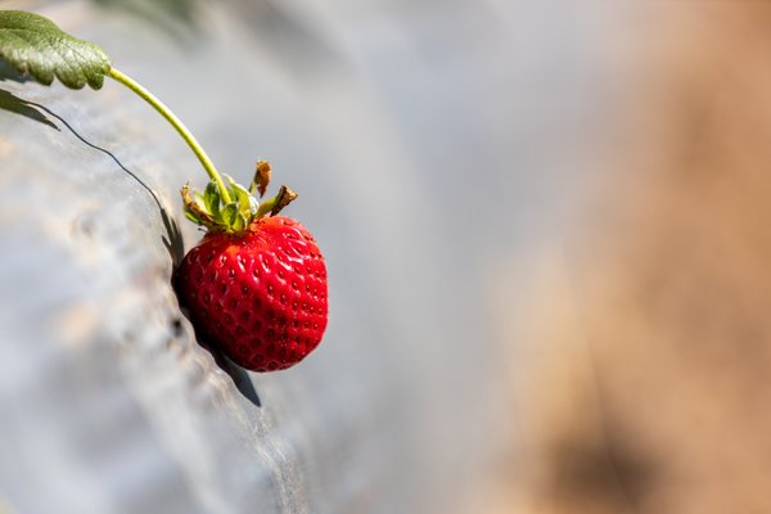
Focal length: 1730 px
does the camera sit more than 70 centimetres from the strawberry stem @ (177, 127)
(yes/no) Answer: no
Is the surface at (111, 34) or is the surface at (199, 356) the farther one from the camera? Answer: the surface at (111, 34)
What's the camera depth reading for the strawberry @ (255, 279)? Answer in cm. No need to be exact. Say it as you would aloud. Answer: thirty-six centimetres
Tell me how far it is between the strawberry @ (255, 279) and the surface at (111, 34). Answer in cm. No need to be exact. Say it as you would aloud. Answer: ten centimetres
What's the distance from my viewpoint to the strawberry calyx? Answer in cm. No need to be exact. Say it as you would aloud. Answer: thirty-six centimetres
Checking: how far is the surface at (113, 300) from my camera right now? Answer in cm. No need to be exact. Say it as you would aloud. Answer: thirty-four centimetres
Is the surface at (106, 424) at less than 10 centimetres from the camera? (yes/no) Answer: no
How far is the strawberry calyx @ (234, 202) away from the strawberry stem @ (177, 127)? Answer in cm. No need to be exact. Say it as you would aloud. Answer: two centimetres
